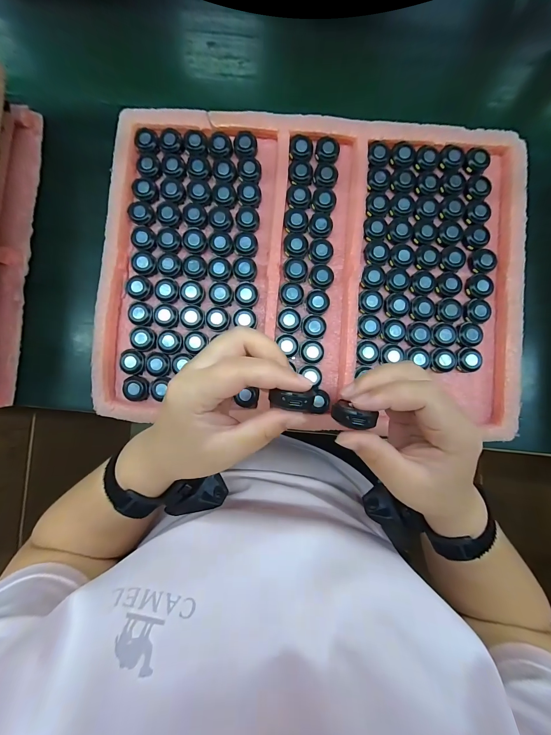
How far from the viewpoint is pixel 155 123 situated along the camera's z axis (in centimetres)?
34.9

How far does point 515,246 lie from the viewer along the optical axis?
34.1 centimetres

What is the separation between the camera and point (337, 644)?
7.22 inches

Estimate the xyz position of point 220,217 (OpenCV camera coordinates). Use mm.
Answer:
(-67, -183, 345)

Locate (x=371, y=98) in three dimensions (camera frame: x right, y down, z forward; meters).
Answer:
(0.337, -0.943, 0.992)

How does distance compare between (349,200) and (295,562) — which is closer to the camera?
(295,562)

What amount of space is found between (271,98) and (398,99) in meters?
0.455

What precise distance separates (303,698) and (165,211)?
447 mm

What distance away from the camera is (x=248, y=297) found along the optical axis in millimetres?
340

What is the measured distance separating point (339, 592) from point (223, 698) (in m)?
0.093

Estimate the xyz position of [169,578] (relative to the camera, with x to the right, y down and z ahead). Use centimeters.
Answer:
(-7.0, 13.8, 18.5)

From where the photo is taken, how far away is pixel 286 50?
948mm

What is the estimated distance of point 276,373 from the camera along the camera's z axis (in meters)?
0.166

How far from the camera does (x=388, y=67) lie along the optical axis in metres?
0.918

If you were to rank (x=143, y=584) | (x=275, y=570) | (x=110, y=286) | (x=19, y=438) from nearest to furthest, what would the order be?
(x=143, y=584) < (x=275, y=570) < (x=110, y=286) < (x=19, y=438)

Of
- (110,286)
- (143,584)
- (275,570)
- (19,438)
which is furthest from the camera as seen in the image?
(19,438)

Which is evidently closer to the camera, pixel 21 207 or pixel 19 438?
pixel 21 207

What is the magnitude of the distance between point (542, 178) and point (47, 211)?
120.7 centimetres

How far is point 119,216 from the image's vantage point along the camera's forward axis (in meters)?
0.345

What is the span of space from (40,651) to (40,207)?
460mm

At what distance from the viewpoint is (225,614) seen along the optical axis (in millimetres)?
183

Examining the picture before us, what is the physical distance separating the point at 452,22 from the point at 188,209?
108.6 centimetres

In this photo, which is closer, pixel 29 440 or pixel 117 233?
pixel 117 233
